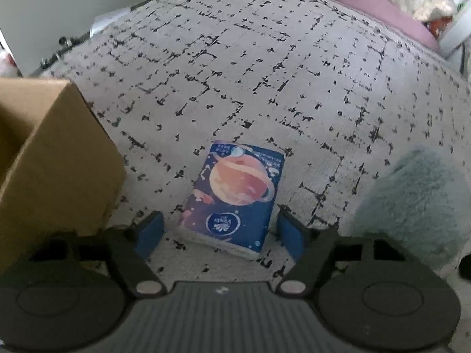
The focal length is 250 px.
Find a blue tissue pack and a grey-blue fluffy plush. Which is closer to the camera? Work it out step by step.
Blue tissue pack: pixel (226, 214), depth ≈ 13.7 cm
Grey-blue fluffy plush: pixel (422, 204), depth ≈ 8.8 cm
Compare the depths: 8.8 < 13.7
Closer to the camera: grey-blue fluffy plush
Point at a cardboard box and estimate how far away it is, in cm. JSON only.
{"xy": [41, 169], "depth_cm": 8.8}
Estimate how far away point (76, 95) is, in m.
0.104
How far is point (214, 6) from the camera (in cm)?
30.0
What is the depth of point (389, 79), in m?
0.229
